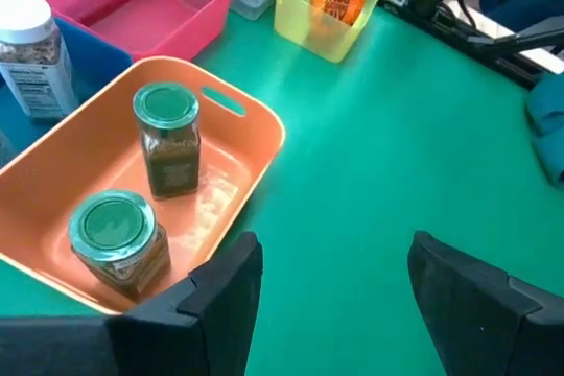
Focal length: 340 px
I can touch the orange tray near (x=248, y=110) with my fingertips by moving two inches left, one inch up and nine inches forward.
